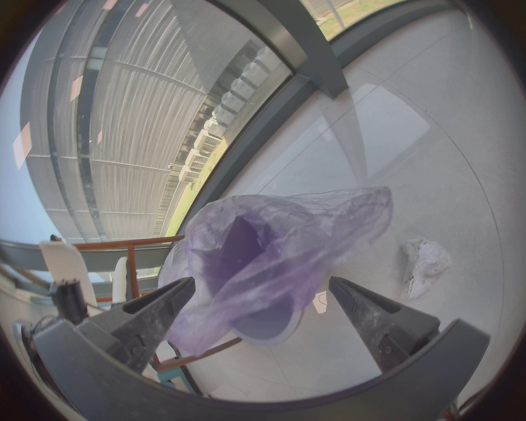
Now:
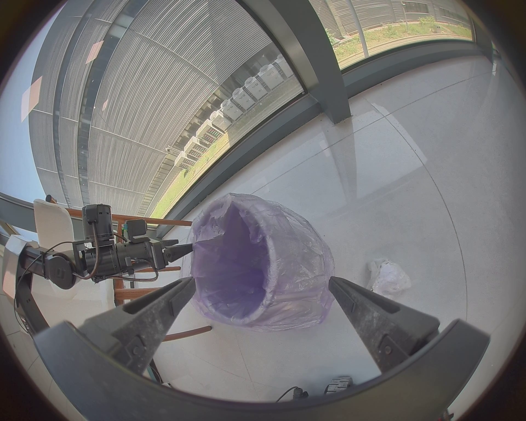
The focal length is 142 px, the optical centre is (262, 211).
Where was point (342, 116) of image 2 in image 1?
[339, 88]
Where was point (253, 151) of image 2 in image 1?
[253, 149]
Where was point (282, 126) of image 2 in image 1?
[278, 116]
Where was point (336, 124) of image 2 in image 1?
[335, 98]
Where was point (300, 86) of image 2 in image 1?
[288, 69]
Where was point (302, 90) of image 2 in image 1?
[290, 72]
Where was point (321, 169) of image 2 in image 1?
[328, 152]
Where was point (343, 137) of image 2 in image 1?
[343, 113]
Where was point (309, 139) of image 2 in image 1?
[309, 123]
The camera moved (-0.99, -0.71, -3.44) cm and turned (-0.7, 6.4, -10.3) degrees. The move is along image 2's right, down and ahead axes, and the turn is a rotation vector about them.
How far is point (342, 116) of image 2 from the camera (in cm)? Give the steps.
Same point in image 1: (339, 88)
Lens distortion: too large to triangulate
Depth by eye ≈ 33.7 cm
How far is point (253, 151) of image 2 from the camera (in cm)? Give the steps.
Same point in image 1: (253, 149)
Lens distortion: small
Corrected for the turn = (253, 149) rotated by (0.7, -6.4, 10.3) degrees = (249, 144)
Disparity in y = 144 − 151 = -7 px, too small to triangulate
Depth by eye ≈ 50.9 cm
